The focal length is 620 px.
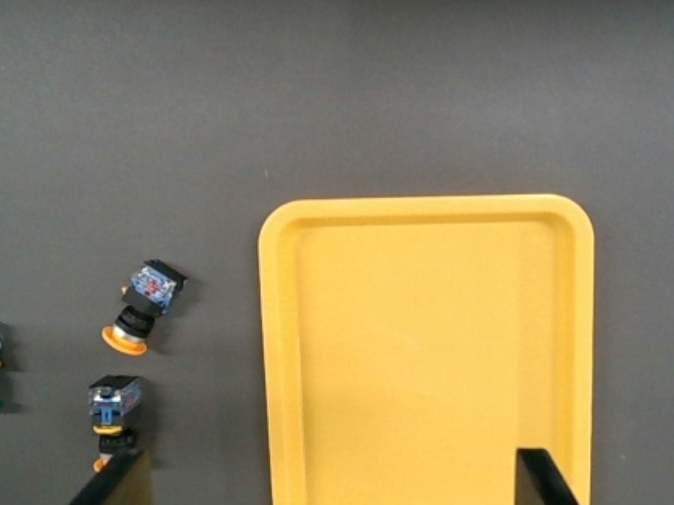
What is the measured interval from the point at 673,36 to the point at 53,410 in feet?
2.044

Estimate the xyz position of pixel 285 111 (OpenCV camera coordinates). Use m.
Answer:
(-0.042, -0.117, 0.522)

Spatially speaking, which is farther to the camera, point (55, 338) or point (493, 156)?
point (55, 338)

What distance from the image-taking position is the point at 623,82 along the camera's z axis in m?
0.494

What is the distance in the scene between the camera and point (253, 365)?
1.810ft

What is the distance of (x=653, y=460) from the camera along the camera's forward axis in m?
0.529

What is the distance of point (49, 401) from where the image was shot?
574 millimetres

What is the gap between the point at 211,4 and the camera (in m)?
0.517

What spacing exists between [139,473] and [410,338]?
1.317 ft

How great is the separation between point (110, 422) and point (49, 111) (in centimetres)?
27.0

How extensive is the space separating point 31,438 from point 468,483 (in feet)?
1.314

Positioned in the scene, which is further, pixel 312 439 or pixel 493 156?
pixel 312 439

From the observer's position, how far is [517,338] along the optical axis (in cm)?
52.6

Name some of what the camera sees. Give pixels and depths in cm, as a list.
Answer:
- yellow buttons (115, 410): 53.3 cm
- yellow tray (428, 386): 53.8 cm

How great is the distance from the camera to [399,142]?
51.6 cm

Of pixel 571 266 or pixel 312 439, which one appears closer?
pixel 571 266

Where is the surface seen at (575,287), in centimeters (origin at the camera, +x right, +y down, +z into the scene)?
(19.2, 2.8, 49.3)

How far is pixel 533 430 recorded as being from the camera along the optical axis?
53.4cm
